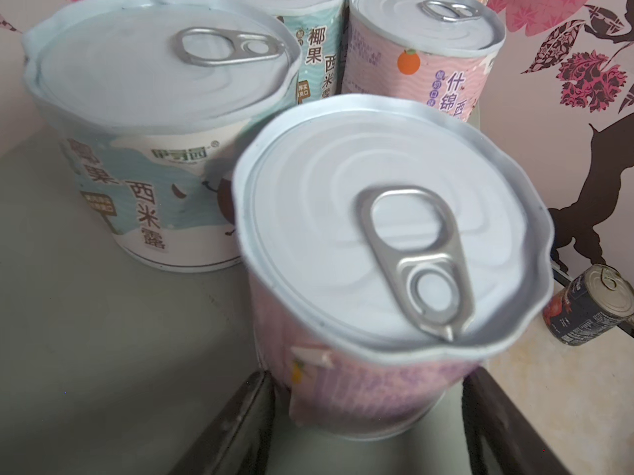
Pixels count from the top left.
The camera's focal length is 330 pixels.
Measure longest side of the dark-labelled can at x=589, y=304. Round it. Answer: roughly 13 cm
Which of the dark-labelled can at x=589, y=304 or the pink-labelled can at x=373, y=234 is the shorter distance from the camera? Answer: the pink-labelled can
